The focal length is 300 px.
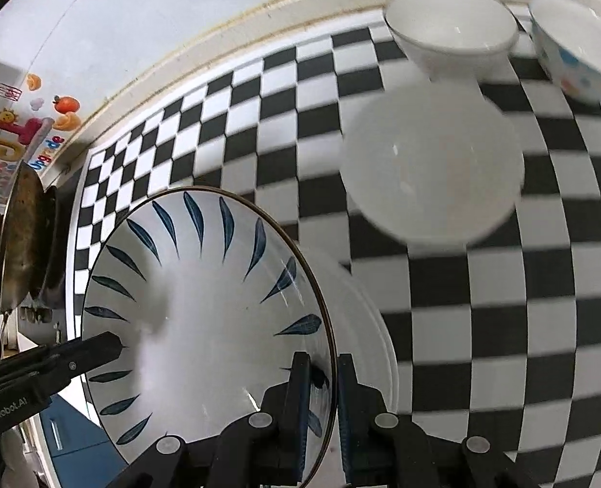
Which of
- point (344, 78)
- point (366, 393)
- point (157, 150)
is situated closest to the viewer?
point (366, 393)

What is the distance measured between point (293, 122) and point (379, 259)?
0.17 metres

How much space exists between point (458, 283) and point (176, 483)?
21.4cm

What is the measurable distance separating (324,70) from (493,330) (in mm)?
304

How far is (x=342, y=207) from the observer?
0.25 meters

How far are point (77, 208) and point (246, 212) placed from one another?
0.55m

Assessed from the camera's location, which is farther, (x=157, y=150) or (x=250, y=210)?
(x=157, y=150)

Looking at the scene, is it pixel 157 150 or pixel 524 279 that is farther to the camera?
pixel 157 150

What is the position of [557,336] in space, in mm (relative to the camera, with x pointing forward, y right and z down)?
(156, 195, 62)

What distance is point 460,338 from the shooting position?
0.625 ft

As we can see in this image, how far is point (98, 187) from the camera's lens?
46.1 cm

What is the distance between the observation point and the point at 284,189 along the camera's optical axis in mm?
278

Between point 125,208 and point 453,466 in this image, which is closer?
point 453,466

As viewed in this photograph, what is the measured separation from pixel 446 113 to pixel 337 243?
136mm

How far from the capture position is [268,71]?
326 millimetres

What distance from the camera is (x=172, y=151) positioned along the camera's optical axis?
0.37m

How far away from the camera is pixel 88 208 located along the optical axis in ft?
1.52

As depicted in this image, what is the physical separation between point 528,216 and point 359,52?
24.2cm

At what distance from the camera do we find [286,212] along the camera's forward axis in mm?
273

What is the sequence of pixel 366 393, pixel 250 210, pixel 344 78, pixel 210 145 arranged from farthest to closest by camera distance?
pixel 210 145
pixel 344 78
pixel 250 210
pixel 366 393

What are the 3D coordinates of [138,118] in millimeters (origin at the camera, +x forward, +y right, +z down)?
(447, -293, -237)

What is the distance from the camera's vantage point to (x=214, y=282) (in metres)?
0.16

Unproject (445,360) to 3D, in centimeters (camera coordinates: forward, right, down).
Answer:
(19.2, 10.8, 8.5)
